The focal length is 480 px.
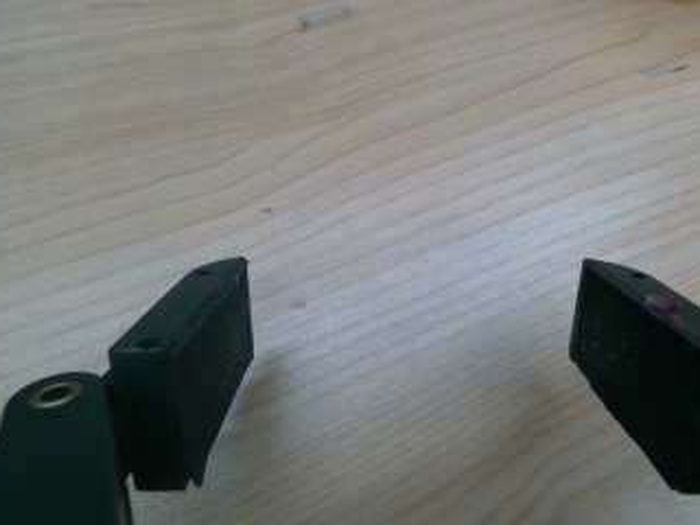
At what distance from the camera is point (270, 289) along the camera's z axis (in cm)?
12.1

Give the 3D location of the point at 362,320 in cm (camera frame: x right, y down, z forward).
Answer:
(0.3, 1.4, 11.6)

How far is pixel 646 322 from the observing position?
0.238 feet

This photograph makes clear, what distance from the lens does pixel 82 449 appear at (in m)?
0.054

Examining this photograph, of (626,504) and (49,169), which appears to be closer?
(626,504)

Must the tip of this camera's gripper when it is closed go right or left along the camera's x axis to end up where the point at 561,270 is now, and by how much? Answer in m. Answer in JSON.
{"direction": "right", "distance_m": 0.042}

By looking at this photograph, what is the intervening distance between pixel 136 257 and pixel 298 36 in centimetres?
10.2

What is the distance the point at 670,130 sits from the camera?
149mm

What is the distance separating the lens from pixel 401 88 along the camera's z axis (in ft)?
0.525

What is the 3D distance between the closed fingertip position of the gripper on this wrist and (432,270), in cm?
1.4

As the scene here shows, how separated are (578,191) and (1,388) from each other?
0.155 metres

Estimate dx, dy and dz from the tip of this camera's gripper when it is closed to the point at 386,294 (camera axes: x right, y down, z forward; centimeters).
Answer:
(-0.5, 0.0, 0.7)

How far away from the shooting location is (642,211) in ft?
0.434

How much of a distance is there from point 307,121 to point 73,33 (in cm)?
9.8

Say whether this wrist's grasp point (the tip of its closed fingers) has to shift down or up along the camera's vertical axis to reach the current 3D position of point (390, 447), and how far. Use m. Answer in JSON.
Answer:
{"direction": "down", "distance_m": 0.032}

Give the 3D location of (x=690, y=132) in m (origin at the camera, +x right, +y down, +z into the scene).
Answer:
(0.110, -0.042, 0.149)

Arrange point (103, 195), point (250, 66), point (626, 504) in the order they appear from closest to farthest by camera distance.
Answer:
point (626, 504) < point (103, 195) < point (250, 66)

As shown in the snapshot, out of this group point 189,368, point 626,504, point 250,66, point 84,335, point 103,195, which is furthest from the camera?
point 250,66

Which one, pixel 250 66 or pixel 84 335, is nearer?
pixel 84 335

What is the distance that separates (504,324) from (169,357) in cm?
8.0

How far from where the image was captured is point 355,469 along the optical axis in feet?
0.323

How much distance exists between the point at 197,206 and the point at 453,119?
3.30 inches

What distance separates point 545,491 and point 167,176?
126mm

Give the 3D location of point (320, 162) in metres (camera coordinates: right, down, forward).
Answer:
(-0.009, -0.030, 0.143)

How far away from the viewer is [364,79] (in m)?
0.162

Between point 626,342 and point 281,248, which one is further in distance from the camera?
point 281,248

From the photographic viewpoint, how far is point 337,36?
17.5 cm
